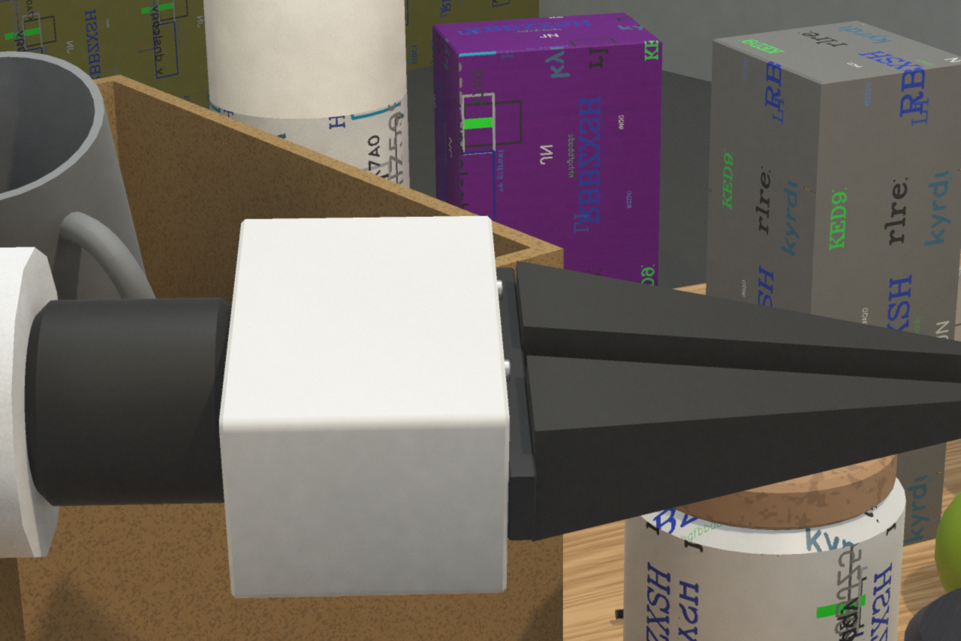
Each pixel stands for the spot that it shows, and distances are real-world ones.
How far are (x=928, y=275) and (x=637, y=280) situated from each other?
203mm

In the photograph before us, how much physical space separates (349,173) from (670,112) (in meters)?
3.393

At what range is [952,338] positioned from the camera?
2.691 ft

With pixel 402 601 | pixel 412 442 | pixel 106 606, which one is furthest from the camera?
pixel 402 601

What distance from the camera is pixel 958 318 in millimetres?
1032

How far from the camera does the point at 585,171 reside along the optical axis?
0.957 m

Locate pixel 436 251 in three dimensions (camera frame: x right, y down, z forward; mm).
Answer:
(-10, -17, 494)

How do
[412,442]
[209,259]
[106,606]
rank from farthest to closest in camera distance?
[209,259] → [106,606] → [412,442]

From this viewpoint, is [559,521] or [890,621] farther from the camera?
[890,621]

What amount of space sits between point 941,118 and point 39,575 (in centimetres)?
38.5

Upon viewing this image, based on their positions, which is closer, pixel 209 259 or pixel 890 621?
pixel 890 621

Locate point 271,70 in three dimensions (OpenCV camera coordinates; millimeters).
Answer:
(-89, -106, 882)

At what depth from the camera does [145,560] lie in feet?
2.006

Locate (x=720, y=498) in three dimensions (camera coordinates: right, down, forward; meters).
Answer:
(0.069, 0.051, 0.601)

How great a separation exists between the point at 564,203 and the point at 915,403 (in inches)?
19.54

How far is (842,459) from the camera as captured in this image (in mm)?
476

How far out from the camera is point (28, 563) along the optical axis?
1.925ft

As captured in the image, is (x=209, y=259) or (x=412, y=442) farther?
(x=209, y=259)

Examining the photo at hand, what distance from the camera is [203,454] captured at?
462 mm

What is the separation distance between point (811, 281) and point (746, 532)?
20.0 cm

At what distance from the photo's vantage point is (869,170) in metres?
0.776

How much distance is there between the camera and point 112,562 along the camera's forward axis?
0.604m

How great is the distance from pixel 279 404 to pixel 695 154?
3.441 metres
